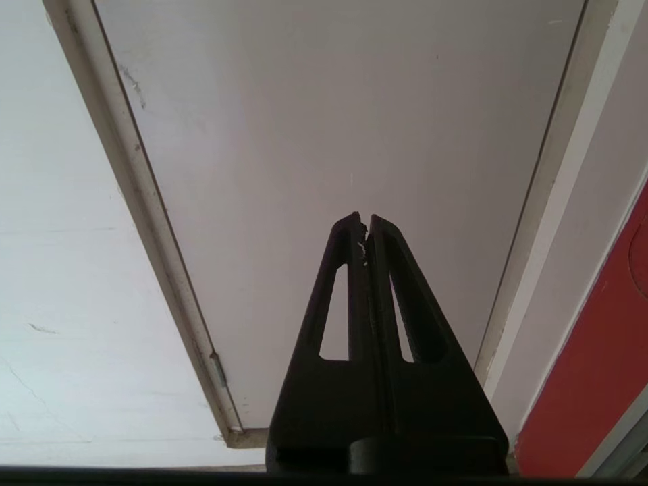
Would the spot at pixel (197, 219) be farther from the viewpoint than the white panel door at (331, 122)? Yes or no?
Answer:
yes
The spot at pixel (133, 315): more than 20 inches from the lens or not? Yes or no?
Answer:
yes
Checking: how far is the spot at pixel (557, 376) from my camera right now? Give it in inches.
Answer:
30.6 inches
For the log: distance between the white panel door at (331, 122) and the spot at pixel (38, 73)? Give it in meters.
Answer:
0.321 meters
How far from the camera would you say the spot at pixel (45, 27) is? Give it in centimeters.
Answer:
43.7 centimeters
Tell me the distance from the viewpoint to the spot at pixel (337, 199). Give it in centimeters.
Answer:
60.7 centimeters
